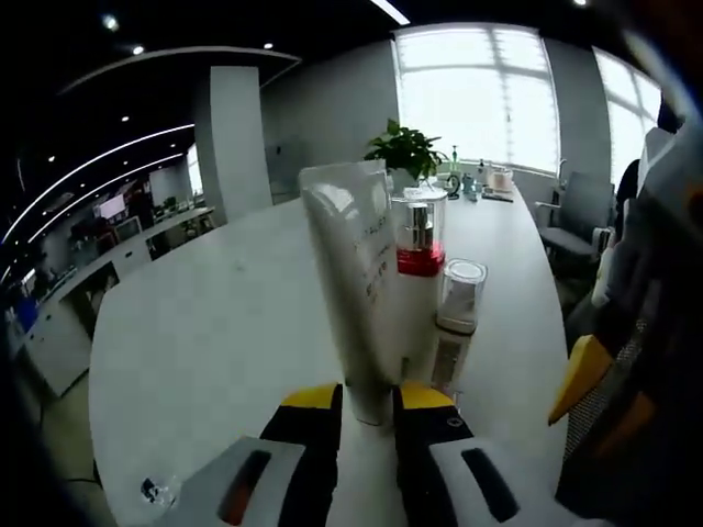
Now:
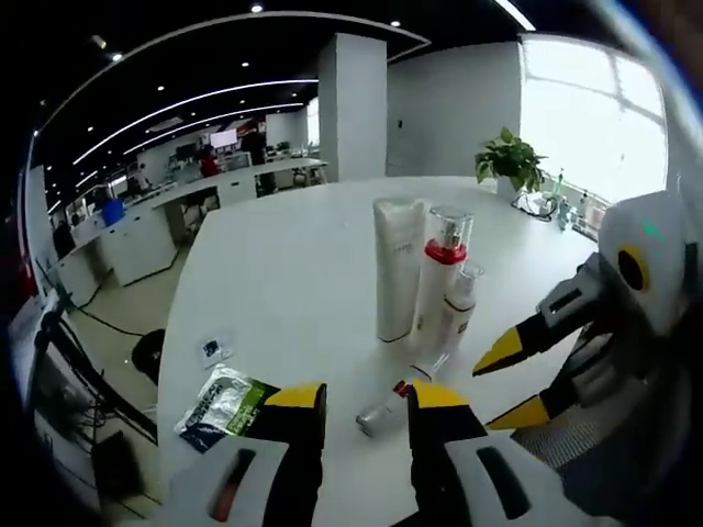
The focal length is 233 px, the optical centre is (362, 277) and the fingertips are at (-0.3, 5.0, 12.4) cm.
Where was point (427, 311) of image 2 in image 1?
[415, 347]
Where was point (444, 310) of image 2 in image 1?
[440, 340]
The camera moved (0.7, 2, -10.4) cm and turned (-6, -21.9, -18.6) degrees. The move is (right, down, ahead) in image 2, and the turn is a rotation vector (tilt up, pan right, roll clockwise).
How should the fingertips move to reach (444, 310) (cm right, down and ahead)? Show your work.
Same point in image 1: (440, 340)
Lens distortion: small
With the camera's turn undone = (440, 340) rotated by (6, 21.9, 18.6) degrees = (526, 366)
Disparity in x = 526 - 444 = 82 px
Pixels from centre = 526 - 362 = 164 px
Depth = (focal length * move right - pixels from centre * move ahead) / disparity = (233 * 0.7 - 164 * (-10.4)) / 82 = (163.1 - (-1705.6)) / 82 = 1868.7 / 82 = 22.8 cm
Right of the camera ~ 8.4 cm
Down from the camera ~ 3.4 cm
Offset = (right, down, depth) - fingertips = (8.4, 3.4, 22.8) - (-0.3, 5.0, 12.4) = (8.7, -1.6, 10.4) cm
Would the fingertips close on that exact spot? no
